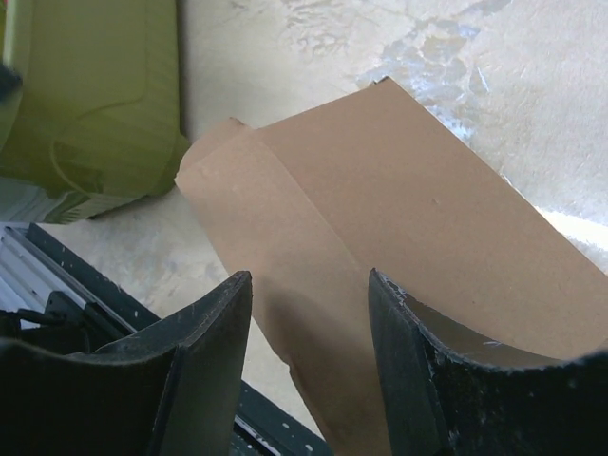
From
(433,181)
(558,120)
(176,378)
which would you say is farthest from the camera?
(558,120)

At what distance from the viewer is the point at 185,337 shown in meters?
0.081

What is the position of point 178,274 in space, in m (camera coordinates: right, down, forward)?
(-0.134, 0.040, 0.374)

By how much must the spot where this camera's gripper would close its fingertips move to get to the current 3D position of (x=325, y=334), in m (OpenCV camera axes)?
(0.007, 0.024, 0.004)

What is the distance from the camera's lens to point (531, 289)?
163 millimetres

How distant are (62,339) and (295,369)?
1.162ft

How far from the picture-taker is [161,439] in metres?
0.066

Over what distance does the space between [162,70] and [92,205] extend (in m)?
0.150

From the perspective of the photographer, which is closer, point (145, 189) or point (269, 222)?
point (269, 222)

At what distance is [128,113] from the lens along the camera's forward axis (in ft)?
1.022

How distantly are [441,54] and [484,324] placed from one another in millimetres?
195

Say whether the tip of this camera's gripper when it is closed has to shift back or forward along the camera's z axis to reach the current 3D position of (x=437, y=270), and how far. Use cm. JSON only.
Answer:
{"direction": "forward", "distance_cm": 2.0}

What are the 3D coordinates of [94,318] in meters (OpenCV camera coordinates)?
(-0.252, 0.099, 0.431)

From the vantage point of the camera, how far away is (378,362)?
0.408 feet

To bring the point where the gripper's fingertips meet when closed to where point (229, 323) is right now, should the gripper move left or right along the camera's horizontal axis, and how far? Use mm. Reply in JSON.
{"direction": "left", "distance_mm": 22}

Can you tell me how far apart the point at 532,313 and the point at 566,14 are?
0.188 m

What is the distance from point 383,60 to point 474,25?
0.065m

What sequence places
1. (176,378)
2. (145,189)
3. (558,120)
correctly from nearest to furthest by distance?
1. (176,378)
2. (558,120)
3. (145,189)

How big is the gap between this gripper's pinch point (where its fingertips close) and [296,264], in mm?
19

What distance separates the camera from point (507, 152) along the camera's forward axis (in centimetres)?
23.2

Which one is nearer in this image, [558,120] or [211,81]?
[558,120]

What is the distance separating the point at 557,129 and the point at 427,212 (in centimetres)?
10.9

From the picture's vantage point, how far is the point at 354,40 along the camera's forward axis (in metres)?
0.298

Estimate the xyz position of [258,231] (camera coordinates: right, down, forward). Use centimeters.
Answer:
(-2.5, -0.1, 17.8)

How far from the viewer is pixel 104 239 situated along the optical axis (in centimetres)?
44.8

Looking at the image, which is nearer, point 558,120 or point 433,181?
point 433,181

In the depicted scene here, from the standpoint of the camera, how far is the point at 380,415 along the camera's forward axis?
13.8cm
